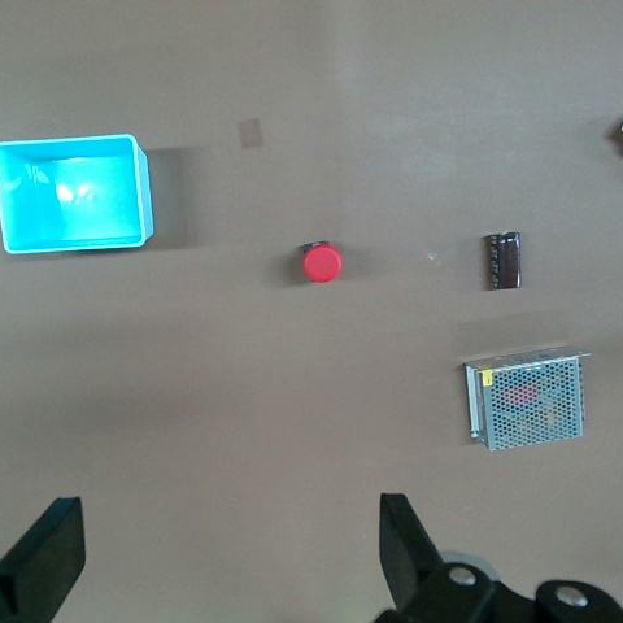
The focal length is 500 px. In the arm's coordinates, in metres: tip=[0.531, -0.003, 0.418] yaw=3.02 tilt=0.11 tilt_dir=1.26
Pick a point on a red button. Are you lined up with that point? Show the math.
Red button: at (321, 260)
Spot straight below the gripper: (264, 299)
Gap right in the image ≈ 0.059 m
Gap up in the image ≈ 0.050 m
Image right, in the arm's axes = (cos(yaw), sin(yaw)) = (cos(3.02), sin(3.02)) = (-0.993, 0.121)
Image up, in the arm's axes = (-sin(yaw), cos(yaw)) = (-0.121, -0.993)
Move = gap right × image right + gap up × image up = 0.059 × (-0.993, 0.121) + 0.050 × (-0.121, -0.993) = (-0.065, -0.043) m
Target = tip + move = (0.531, -0.003) + (-0.065, -0.043) = (0.466, -0.046) m
Length of the move = √((-0.065)² + (-0.043)²) = 0.078 m
Lined up (within 0.02 m)? 0.078 ≥ 0.02, so no
